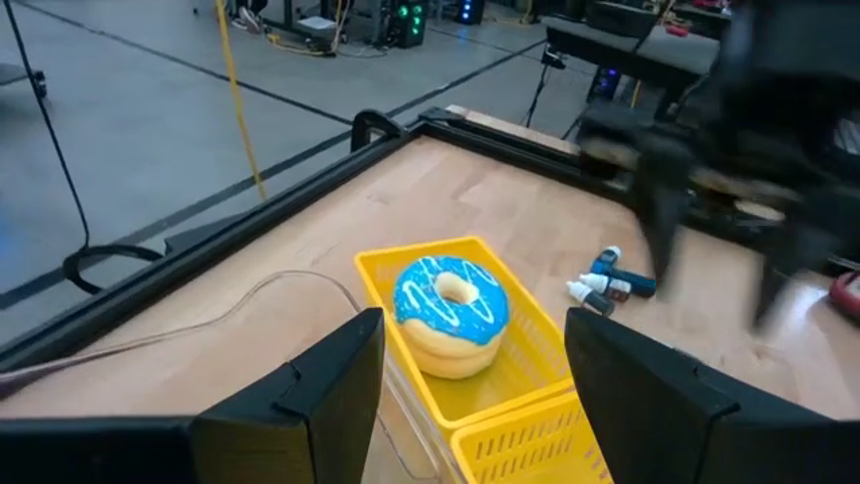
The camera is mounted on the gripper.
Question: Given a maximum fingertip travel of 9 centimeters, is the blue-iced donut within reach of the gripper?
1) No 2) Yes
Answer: 1)

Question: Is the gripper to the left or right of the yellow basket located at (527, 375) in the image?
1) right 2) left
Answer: 2)

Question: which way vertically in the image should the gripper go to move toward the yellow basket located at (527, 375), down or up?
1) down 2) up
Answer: 1)

